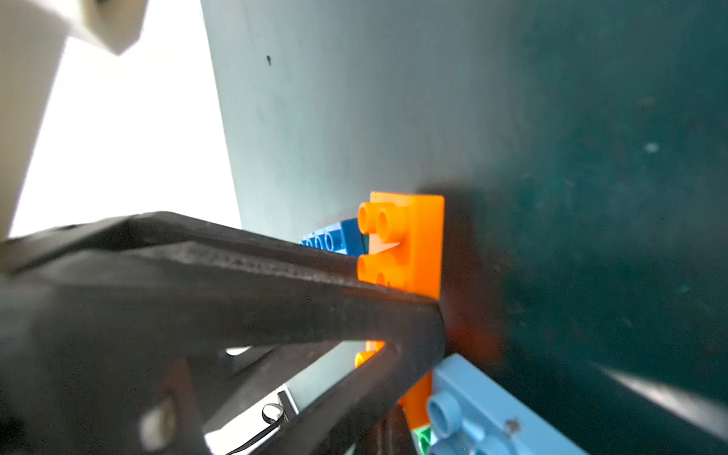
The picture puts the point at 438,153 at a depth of 10.4 cm.
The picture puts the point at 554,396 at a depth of 7.8 cm.
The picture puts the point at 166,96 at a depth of 50.1 cm.
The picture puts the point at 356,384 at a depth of 7.6 cm.
